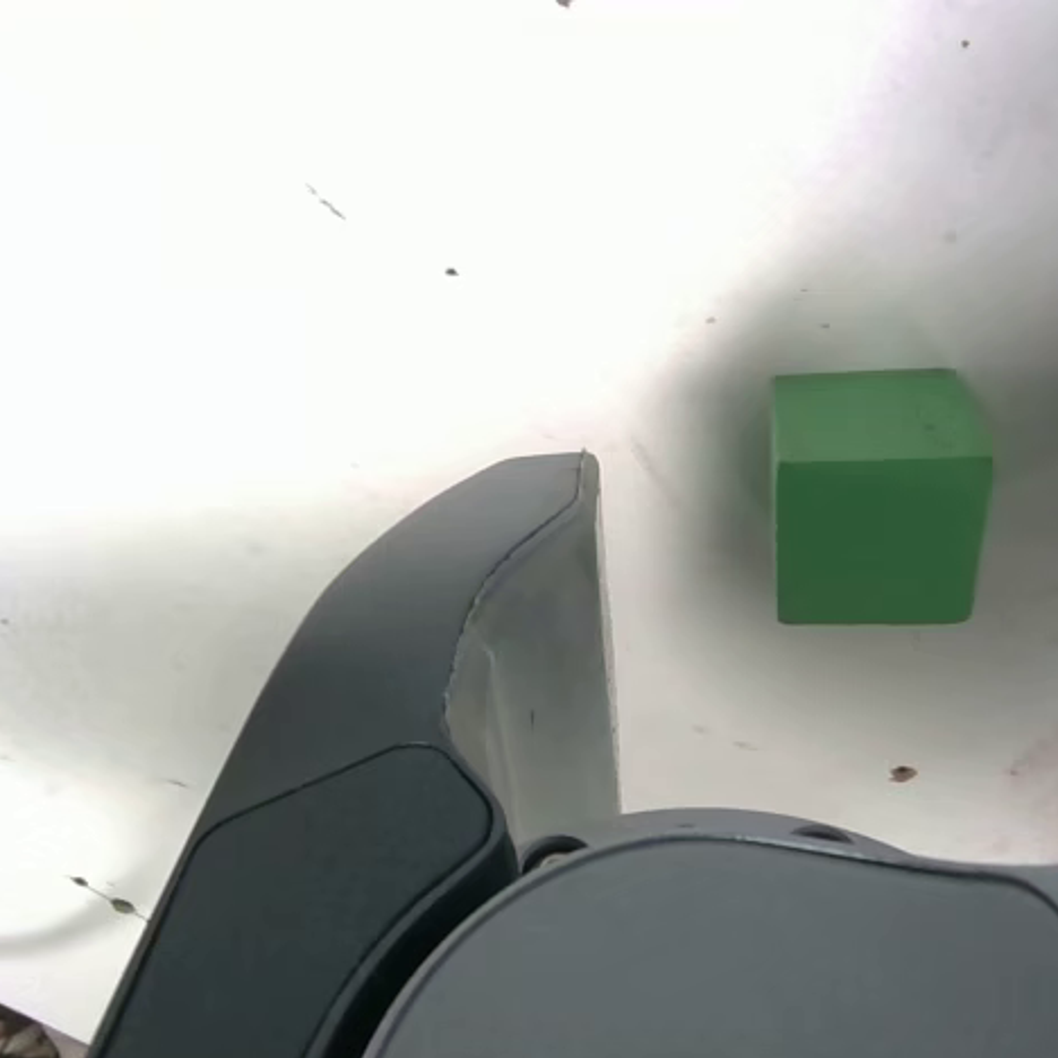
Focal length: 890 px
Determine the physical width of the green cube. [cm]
approximately 4.1 centimeters
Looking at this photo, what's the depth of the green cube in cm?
approximately 16.8 centimeters
